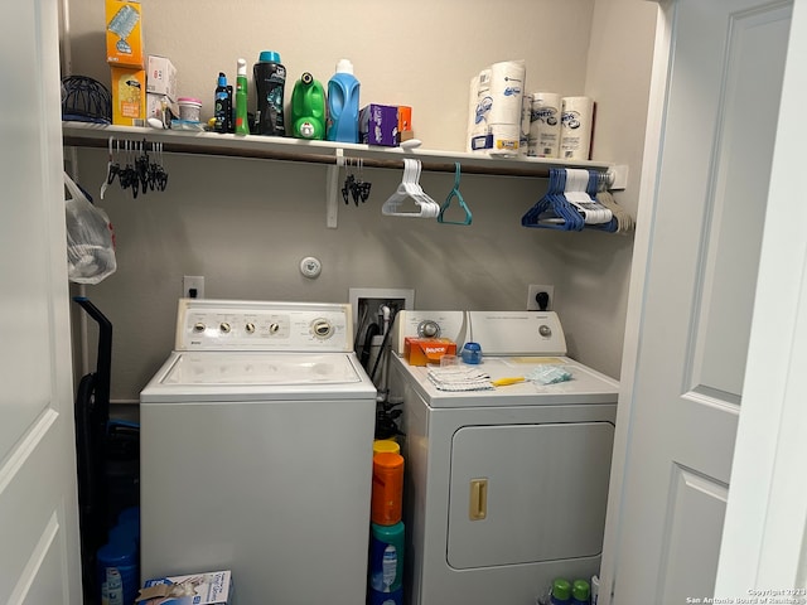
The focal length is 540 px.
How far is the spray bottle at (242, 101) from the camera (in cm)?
184.0
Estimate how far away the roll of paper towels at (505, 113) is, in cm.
200.2
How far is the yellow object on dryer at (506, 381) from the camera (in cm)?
188.8
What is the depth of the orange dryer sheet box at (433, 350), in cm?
207.8
